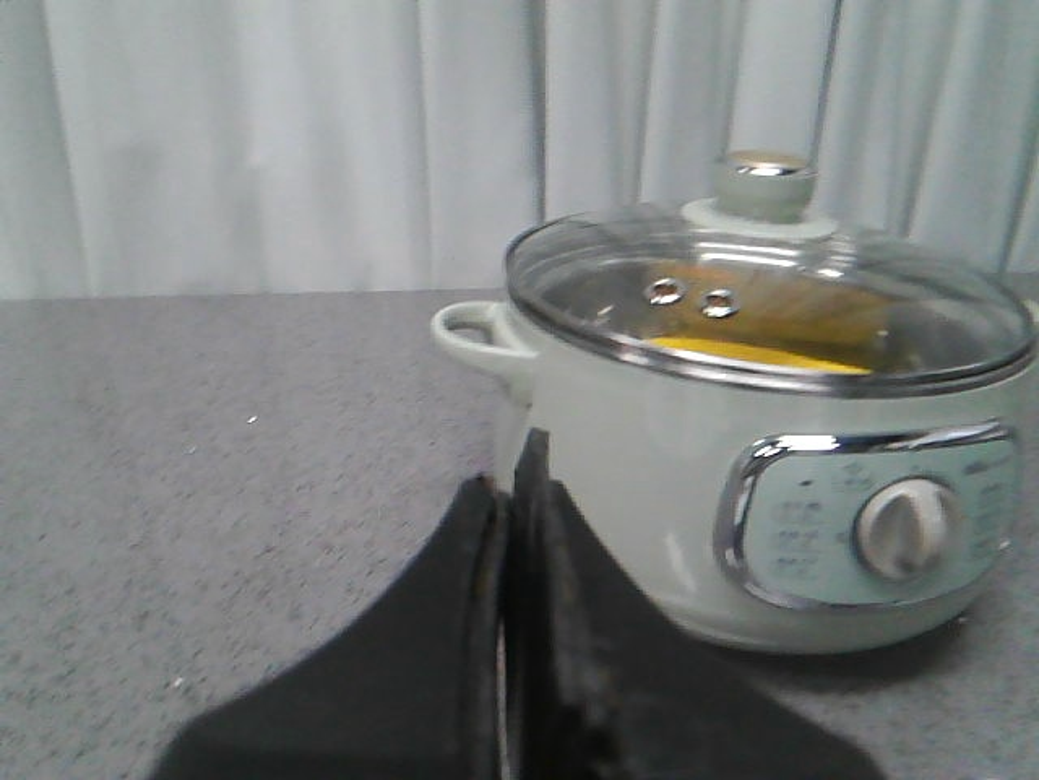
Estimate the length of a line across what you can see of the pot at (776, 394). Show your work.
Physical size ≈ 24.7 cm
Edge pixels: (508, 251), (1000, 552)
Size in pixels = √((1000 − 508)² + (552 − 251)²) = 577 px
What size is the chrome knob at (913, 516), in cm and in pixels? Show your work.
Physical size ≈ 3.9 cm
Edge pixels: (875, 574), (935, 483)
Size in pixels = √((935 − 875)² + (574 − 483)²) = 109 px
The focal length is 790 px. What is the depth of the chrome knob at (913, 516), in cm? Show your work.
Distance = focal length × physical size / size in pixels = 790 × 3.9 / 109 = 28.3 cm
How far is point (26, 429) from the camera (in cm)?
51.6
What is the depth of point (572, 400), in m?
0.320
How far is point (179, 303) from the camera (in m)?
0.746
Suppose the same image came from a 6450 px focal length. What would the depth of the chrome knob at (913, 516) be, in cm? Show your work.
Distance = focal length × physical size / size in pixels = 6450 × 3.9 / 109 = 230.8 cm
